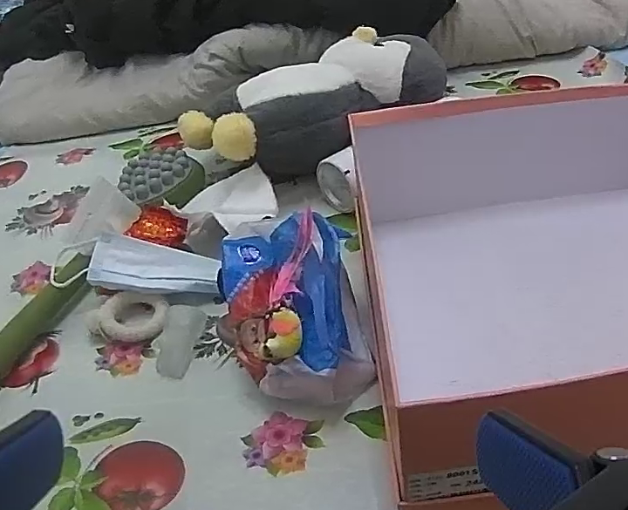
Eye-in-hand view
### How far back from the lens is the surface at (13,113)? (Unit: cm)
about 93.2cm

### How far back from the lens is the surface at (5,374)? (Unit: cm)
about 53.8cm

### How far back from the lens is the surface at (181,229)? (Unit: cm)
about 62.4cm

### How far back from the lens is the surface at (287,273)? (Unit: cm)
about 48.3cm

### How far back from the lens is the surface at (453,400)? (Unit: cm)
about 30.3cm

